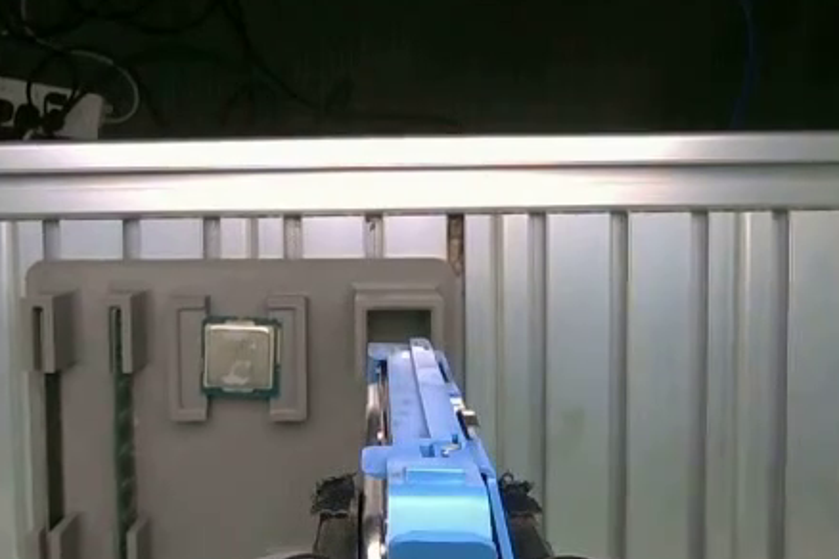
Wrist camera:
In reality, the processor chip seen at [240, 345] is 3.4 cm wide.
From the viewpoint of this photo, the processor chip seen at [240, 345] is 35.0 cm away.
